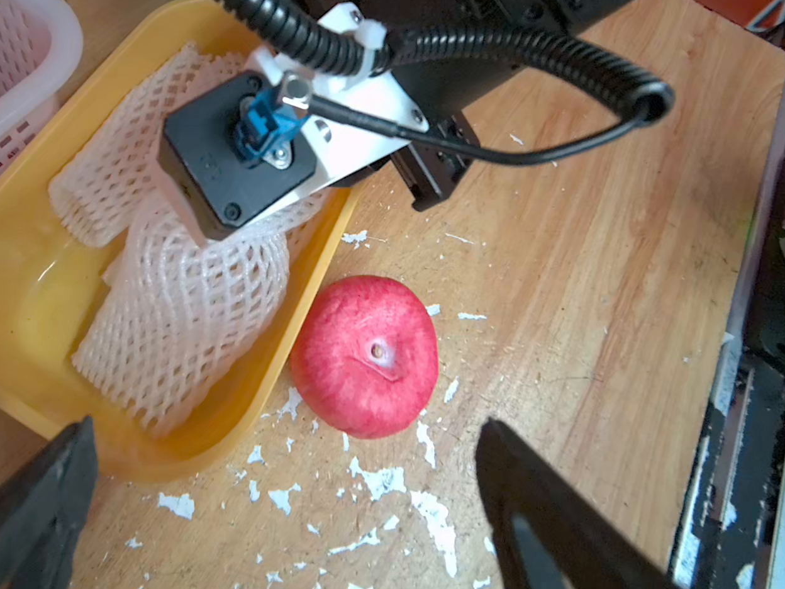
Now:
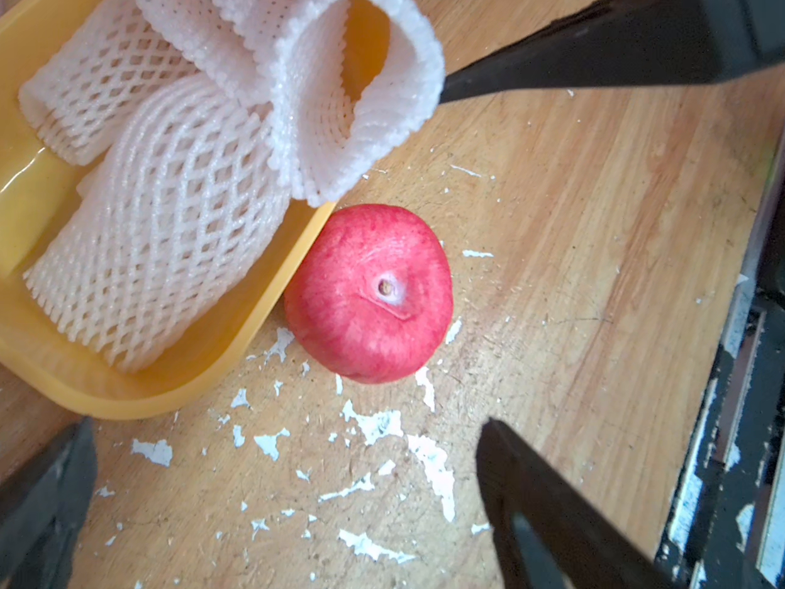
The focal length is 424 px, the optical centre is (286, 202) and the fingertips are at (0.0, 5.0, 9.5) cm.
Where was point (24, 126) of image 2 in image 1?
[53, 217]
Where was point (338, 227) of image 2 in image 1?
[336, 296]
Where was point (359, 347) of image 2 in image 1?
[351, 404]
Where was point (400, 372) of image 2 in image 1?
[389, 428]
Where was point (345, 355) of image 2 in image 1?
[340, 411]
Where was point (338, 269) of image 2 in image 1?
[335, 333]
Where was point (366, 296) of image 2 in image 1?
[359, 358]
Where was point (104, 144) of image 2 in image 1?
[122, 226]
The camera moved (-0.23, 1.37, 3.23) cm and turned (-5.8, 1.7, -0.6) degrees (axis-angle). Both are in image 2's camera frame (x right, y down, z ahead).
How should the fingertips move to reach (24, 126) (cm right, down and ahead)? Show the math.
In image 1: (53, 217)
Lens distortion: small, but non-square pixels can throw off triangulation
Estimated depth ≈ 21.9 cm
Right of the camera ≈ -13.6 cm
Down from the camera ≈ -3.6 cm
From the fingertips = (right, down, depth) − fingertips = (-13.6, -3.6, 21.9) − (0.0, 5.0, 9.5) = (-13.6, -8.6, 12.4) cm
Would closing now pinch that exact spot? no
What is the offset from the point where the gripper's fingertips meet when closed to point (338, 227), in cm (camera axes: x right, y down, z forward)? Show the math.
In image 1: (336, 296)
Lens distortion: small, but non-square pixels can throw off triangulation
Estimated depth ≈ 17.6 cm
Right of the camera = (x − centre x) × depth ÷ focal length = (338 − 286) × 17.6 ÷ 424 = 2.2 cm
Down from the camera = (y − centre y) × depth ÷ focal length = (227 − 202) × 17.6 ÷ 424 = 1.0 cm
From the fingertips = (right, down, depth) − fingertips = (2.2, 1.0, 17.6) − (0.0, 5.0, 9.5) = (2.2, -4.0, 8.1) cm
Would closing now pinch that exact spot? no
